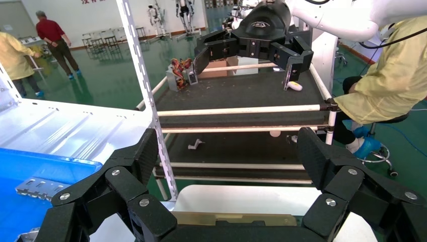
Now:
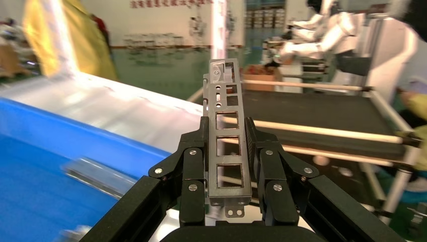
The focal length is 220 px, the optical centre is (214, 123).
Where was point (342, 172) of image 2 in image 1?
[292, 139]
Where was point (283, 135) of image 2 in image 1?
[231, 118]
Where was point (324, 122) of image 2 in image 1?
[266, 100]
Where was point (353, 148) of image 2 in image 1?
[289, 120]
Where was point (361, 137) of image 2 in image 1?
[293, 109]
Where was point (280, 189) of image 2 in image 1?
on the gripper
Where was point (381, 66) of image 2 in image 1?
[322, 37]
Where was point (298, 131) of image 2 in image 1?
[242, 113]
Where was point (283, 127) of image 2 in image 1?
[229, 111]
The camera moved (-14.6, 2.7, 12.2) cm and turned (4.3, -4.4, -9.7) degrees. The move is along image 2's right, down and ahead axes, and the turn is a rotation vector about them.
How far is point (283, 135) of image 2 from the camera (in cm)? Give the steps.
Match in image 1: (231, 118)
Lens distortion: small
Corrected for the turn = (231, 118) rotated by (-4.3, 4.4, 9.7) degrees = (247, 139)
Disparity in x = 247 - 283 = -36 px
Pixels from centre = 247 - 214 = 33 px
Depth = (focal length * move right - pixels from centre * move ahead) / disparity = (220 * (-14.6) - 33 * 12.2) / (-36) = (-3212 - 402.6) / (-36) = -3614.6 / (-36) = 100.4 cm
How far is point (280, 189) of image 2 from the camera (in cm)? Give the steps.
Match in image 1: it moves with the camera, so can't triangulate
Depth ~ 9.3 cm
